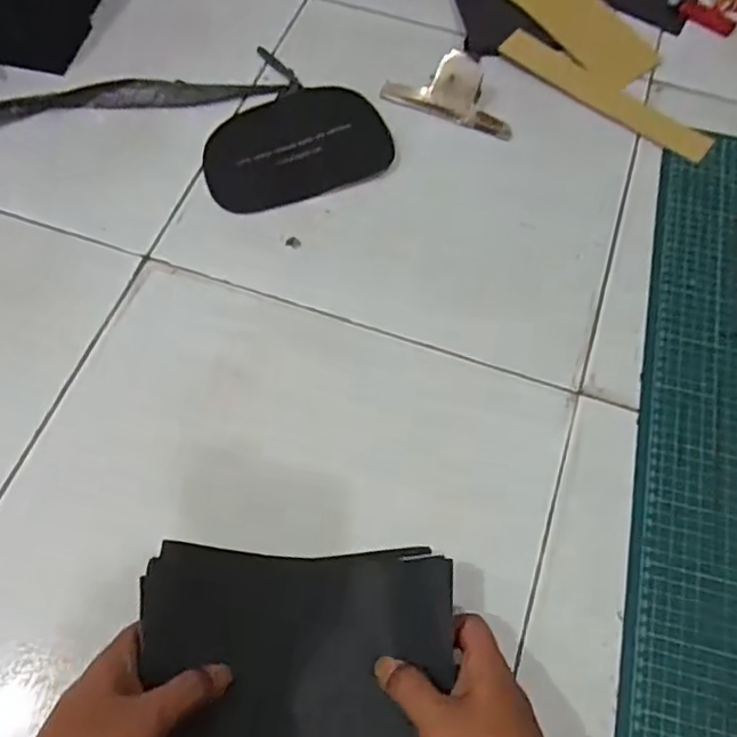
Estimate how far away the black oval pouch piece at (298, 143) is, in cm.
66.7
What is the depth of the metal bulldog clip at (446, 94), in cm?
68.8
